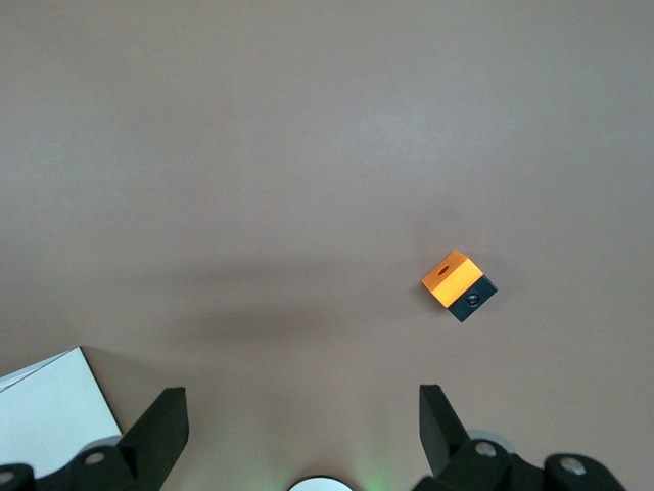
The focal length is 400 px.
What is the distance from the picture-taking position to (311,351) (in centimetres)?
66.2

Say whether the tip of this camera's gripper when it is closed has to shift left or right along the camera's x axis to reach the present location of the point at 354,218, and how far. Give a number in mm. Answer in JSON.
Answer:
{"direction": "right", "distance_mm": 50}

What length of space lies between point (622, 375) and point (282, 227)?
2.010 ft

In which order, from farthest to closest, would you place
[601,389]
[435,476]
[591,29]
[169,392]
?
1. [601,389]
2. [591,29]
3. [169,392]
4. [435,476]

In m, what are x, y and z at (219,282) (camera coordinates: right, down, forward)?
(-0.180, 0.058, 0.648)

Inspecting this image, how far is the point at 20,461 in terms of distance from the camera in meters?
0.504

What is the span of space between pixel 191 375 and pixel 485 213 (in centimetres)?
55.6

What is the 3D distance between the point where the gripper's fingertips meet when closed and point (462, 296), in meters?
0.445

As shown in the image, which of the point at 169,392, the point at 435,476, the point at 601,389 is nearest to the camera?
the point at 435,476

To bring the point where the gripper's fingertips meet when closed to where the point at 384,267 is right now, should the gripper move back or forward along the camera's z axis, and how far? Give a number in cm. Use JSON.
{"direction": "forward", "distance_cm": 47.2}

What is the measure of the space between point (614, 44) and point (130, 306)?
852 mm

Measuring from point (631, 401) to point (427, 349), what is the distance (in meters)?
0.354

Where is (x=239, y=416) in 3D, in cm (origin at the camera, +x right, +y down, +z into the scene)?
(-15.6, 29.5, 68.5)

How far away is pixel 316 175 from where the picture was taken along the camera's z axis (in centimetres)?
61.7

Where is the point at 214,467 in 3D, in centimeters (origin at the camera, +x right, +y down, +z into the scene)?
(-20.6, 39.5, 70.2)

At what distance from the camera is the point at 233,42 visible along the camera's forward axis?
591mm

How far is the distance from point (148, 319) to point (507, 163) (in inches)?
24.86

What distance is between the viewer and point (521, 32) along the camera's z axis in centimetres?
57.5

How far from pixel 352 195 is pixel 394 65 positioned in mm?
203

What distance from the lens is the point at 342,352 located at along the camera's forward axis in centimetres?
66.0

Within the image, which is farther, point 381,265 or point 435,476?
point 381,265

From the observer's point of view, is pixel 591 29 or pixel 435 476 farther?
pixel 591 29

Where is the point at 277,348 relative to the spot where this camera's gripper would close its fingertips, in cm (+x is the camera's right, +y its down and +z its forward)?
(-7.6, 11.0, 49.9)

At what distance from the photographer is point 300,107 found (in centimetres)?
60.2

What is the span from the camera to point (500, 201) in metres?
0.613

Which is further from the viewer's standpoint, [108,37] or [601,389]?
[601,389]

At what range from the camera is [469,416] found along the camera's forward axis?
0.671 metres
